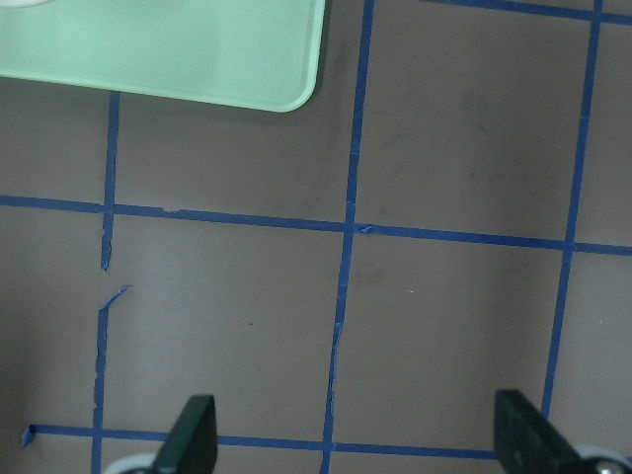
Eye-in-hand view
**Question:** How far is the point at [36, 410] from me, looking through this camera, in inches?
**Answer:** It's 18.6 in away.

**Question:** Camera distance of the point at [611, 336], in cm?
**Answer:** Somewhere near 49.7 cm.

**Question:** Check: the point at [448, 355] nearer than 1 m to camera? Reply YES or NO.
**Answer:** YES

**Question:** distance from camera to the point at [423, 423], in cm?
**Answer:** Somewhere near 49.6 cm.

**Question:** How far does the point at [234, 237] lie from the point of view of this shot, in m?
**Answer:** I'd estimate 0.467 m.

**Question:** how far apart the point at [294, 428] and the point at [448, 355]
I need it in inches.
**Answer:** 7.1 in or so.

